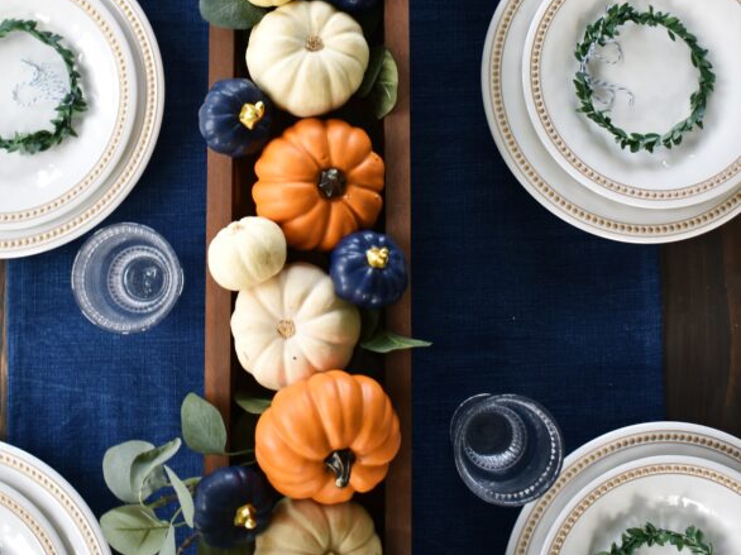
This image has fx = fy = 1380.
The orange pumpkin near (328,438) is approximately 11 cm in width.
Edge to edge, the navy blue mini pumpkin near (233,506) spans 7 cm.
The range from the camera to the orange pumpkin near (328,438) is 105 cm.
